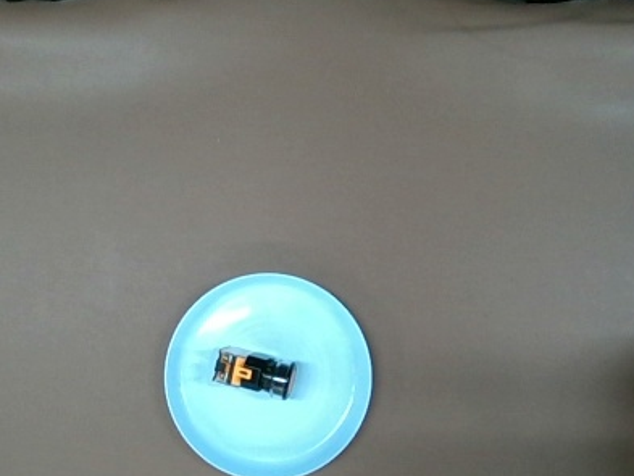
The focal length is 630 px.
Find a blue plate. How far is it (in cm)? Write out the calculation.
Location: (258, 438)
Edge pixels: (195, 304), (341, 450)
Size in the image = sqrt((341 - 195)^2 + (450 - 304)^2) = 206 px
True size: about 18.6 cm
Depth = focal length * true size / size in the image = 630 * 18.6 / 206 = 56.9 cm
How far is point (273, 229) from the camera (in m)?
0.58
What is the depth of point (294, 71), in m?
0.59
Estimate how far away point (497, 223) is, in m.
0.57
